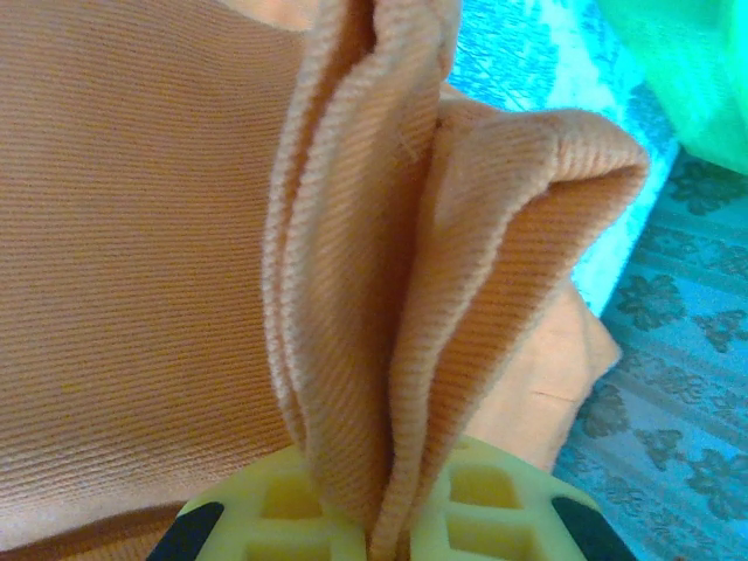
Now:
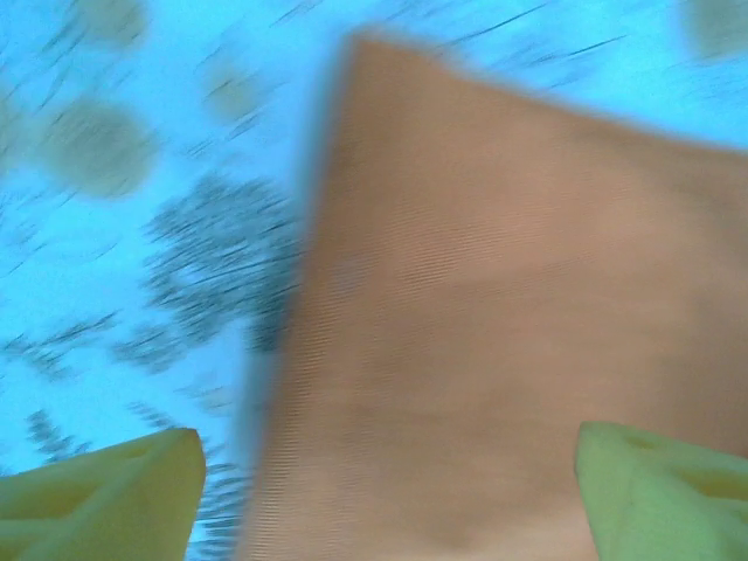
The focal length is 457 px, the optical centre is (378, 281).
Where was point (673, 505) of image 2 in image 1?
on the gripper
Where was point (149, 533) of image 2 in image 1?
on the gripper
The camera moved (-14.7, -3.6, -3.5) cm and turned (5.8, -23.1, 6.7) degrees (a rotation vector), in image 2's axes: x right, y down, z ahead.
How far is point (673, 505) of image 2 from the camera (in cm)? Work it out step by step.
Same point in image 1: it moves with the camera, so can't triangulate
Estimated depth ≈ 6.3 cm
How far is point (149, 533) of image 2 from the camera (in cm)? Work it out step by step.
Same point in image 1: it moves with the camera, so can't triangulate
Estimated depth ≈ 7.6 cm
